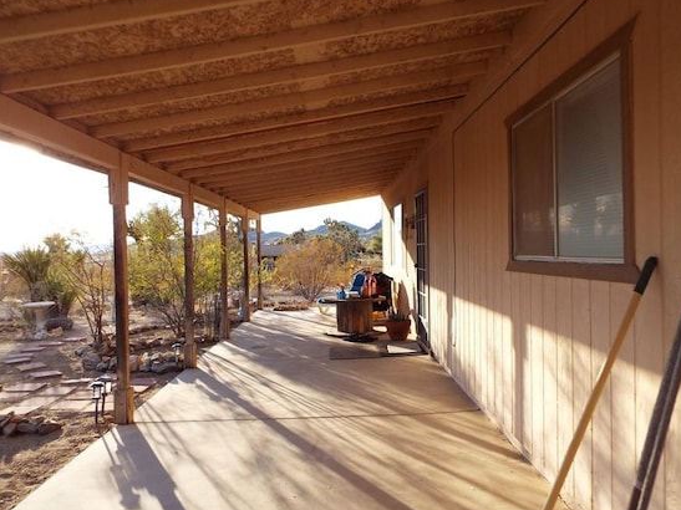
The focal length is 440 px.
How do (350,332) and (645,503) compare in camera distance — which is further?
(350,332)

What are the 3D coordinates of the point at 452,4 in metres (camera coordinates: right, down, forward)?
(0.67, -1.50, 2.69)

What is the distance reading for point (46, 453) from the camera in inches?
140

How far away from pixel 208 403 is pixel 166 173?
8.73 feet

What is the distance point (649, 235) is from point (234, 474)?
2.77 metres

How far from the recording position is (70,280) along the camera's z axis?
7973mm

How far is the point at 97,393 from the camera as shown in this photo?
4.07 metres

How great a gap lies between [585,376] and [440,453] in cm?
133

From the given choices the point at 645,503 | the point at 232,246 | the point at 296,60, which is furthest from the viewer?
the point at 232,246

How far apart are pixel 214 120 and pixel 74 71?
4.06ft

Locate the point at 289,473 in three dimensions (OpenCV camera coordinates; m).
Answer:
(-0.35, 1.48, 2.97)

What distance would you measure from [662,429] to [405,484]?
5.55 feet

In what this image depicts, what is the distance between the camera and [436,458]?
3.13 m

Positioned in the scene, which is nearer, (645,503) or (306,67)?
(645,503)

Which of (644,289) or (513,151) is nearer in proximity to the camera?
(644,289)

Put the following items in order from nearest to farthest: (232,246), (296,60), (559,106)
(559,106) < (296,60) < (232,246)

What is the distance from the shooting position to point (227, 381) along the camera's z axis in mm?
5262

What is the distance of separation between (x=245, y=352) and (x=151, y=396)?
6.69 feet

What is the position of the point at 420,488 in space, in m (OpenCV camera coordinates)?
(0.50, 1.45, 2.74)

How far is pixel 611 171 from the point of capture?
2136mm

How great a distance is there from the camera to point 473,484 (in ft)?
9.10

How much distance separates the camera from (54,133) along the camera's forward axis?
3214 millimetres

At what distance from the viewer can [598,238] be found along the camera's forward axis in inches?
88.9
